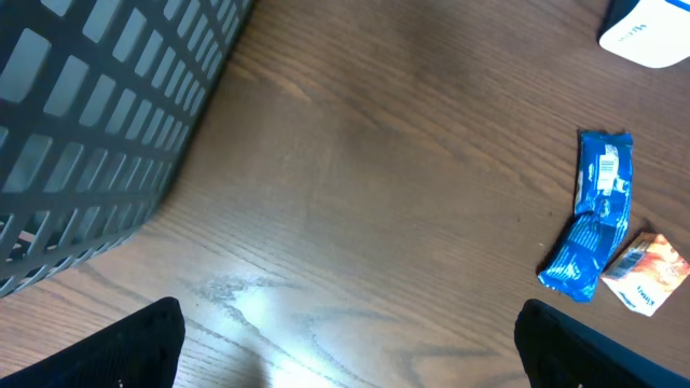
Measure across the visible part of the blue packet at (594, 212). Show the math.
Real span ≈ 18.8 cm
Endpoints: (569, 295), (618, 134)
Apparent span = sqrt((618 - 569)^2 + (295 - 134)^2) = 168 px
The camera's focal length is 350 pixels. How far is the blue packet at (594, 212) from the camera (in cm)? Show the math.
Distance = focal length * real span / apparent span = 350 * 18.8 / 168 = 39.2 cm
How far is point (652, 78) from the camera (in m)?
0.40
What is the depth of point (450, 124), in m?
0.38
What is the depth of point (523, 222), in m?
0.39
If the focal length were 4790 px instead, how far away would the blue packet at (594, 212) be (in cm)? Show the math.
Distance = focal length * real span / apparent span = 4790 * 18.8 / 168 = 536.0 cm
